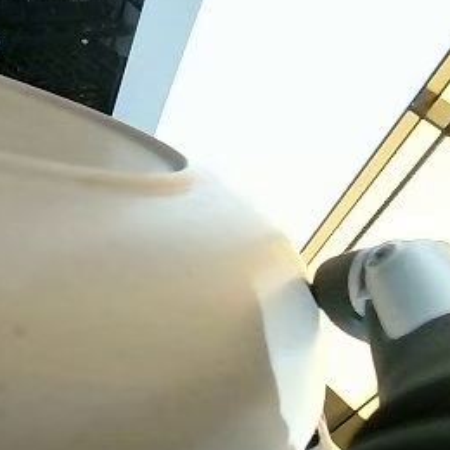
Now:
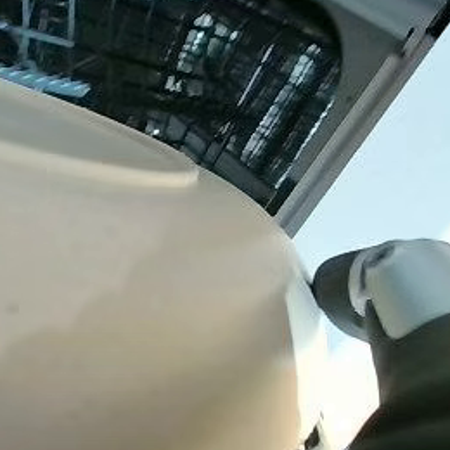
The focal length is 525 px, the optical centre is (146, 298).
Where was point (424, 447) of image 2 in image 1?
on the gripper
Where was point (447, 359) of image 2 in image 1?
on the gripper
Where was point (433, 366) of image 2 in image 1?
on the gripper
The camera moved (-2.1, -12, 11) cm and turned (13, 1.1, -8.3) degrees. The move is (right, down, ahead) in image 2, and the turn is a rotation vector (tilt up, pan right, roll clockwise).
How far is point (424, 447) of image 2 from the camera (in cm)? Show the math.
Same point in image 1: it moves with the camera, so can't triangulate
Depth by eye ≈ 5.3 cm
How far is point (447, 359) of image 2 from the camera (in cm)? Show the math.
Same point in image 1: it moves with the camera, so can't triangulate
Depth by eye ≈ 6.3 cm
